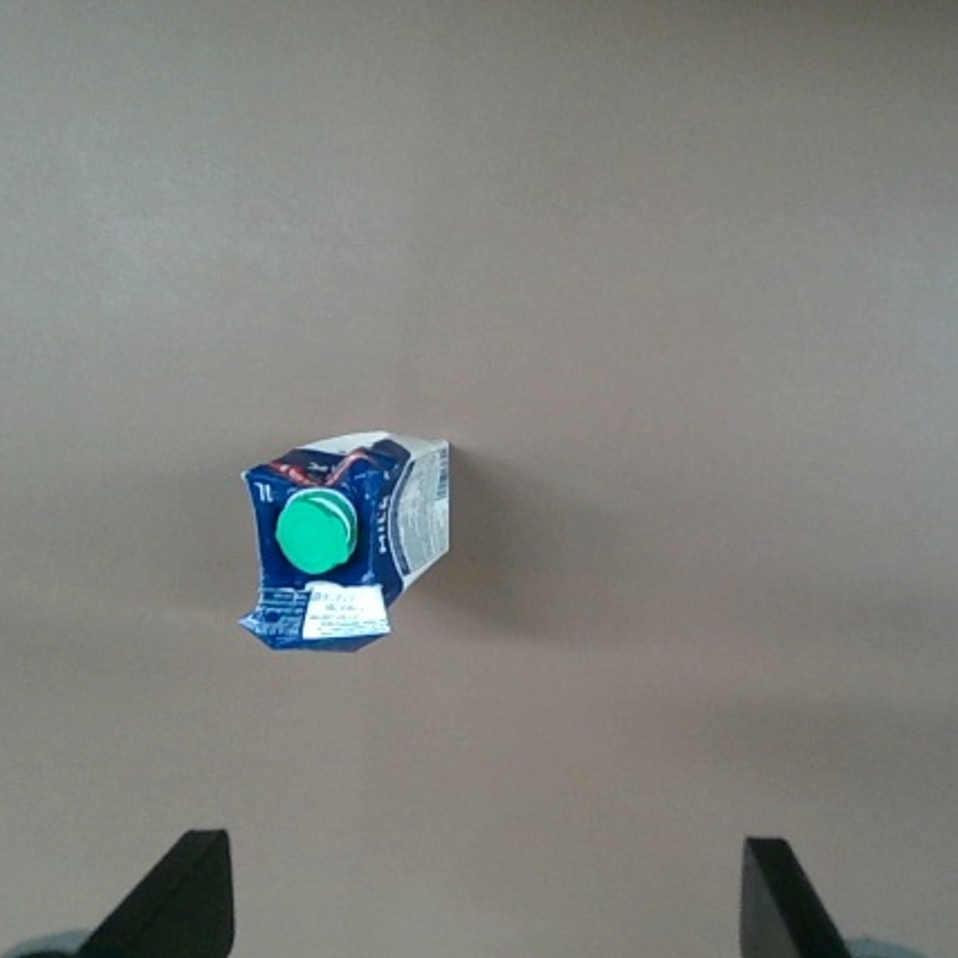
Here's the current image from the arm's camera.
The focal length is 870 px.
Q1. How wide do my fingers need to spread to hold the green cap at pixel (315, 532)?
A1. 3.3 cm.

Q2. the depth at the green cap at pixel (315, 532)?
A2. 35.1 cm.

